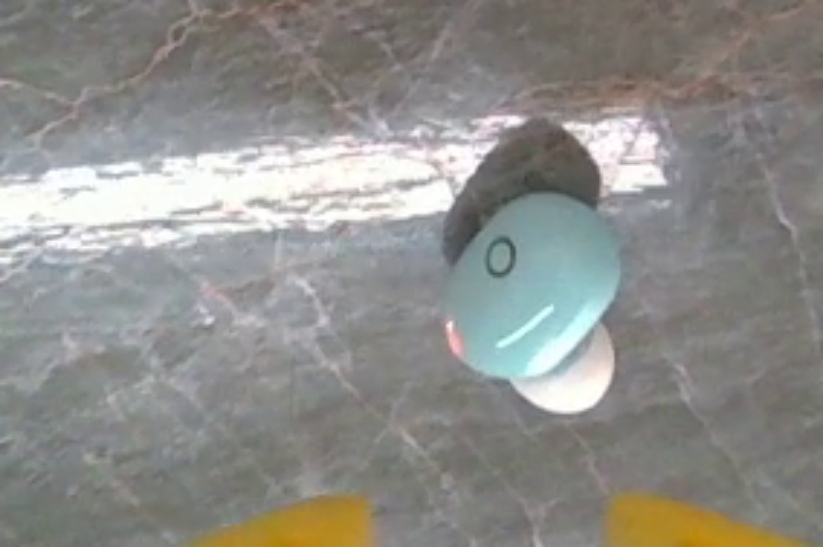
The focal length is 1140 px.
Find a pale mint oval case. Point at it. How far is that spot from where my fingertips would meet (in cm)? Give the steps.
Where the fingertips would meet: pixel (491, 546), depth ~ 9.3 cm
Pale mint oval case: pixel (537, 276), depth ~ 11.5 cm
Forward = object depth - fingertip depth = 11.5 - 9.3 = 2.2 cm
Right of the fingertips ~ 0.5 cm
Down from the fingertips ~ -1.9 cm
Straight-line distance = sqrt(forward**2 + right**2 + down**2) = sqrt(2.2**2 + 0.5**2 + (-1.9)**2) = 2.9 cm
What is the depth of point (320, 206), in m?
0.125
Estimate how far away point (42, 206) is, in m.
0.124
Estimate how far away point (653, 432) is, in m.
0.142
